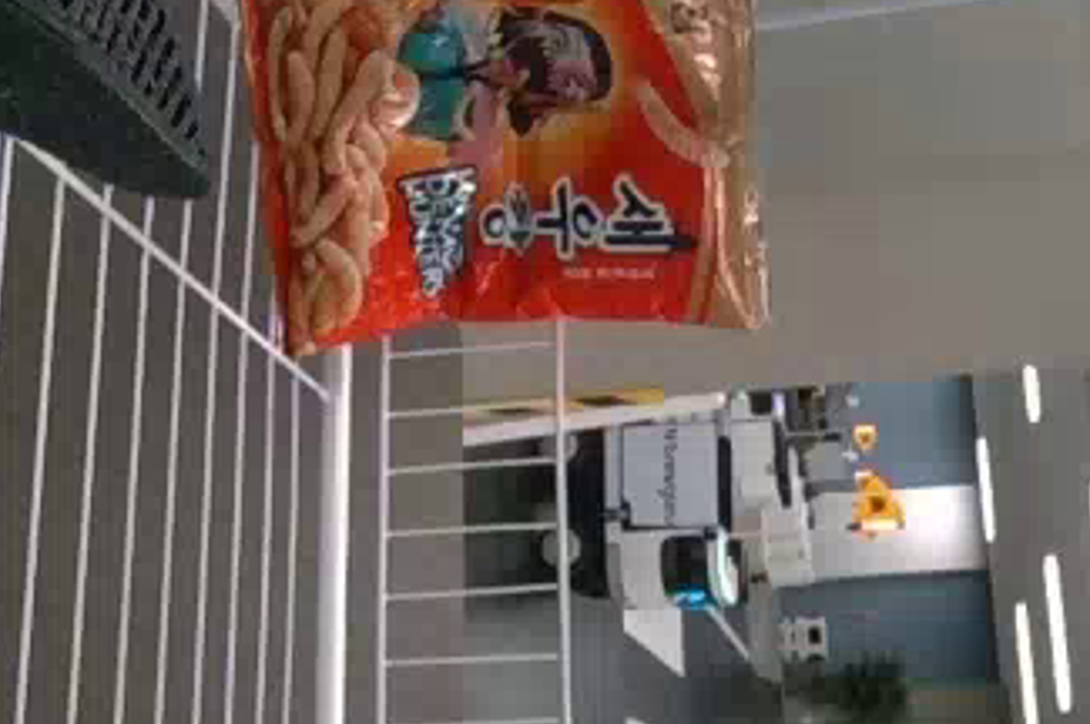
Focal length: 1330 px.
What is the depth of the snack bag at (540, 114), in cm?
51.1
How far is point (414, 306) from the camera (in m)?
0.535
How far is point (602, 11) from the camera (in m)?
0.499
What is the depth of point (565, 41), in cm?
50.7
